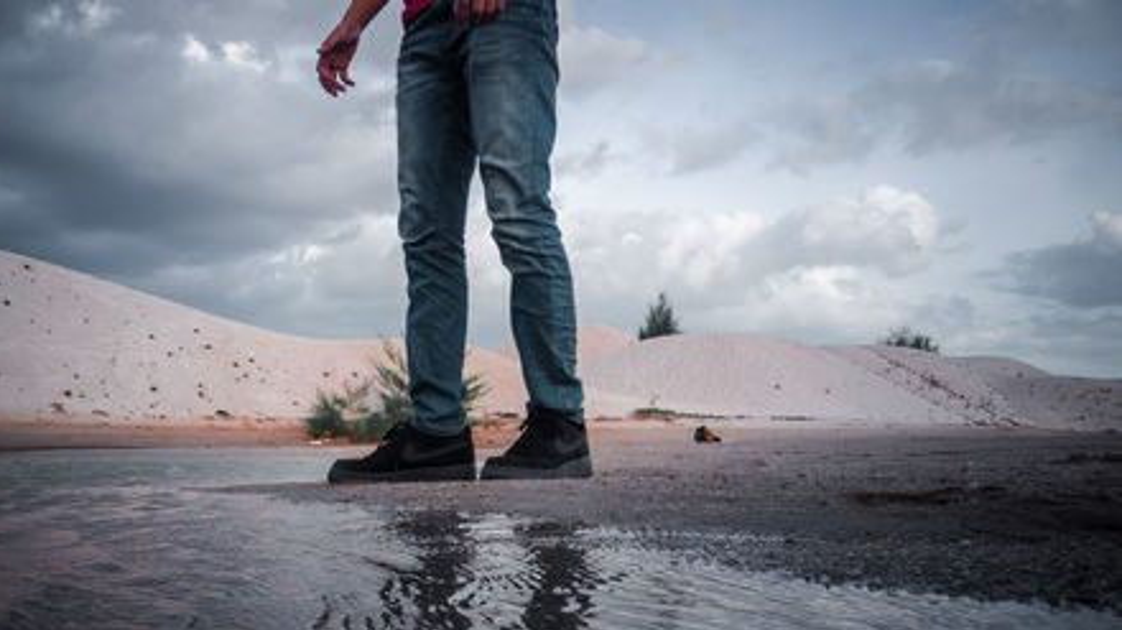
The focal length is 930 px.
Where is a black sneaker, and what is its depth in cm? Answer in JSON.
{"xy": [411, 457], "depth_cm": 163.9}
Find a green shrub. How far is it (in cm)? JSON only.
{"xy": [383, 394], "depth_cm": 484.6}
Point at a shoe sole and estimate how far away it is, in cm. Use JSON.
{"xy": [406, 475], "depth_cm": 162.9}
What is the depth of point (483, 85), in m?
1.536
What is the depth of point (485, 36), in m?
1.537
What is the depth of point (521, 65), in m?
1.530
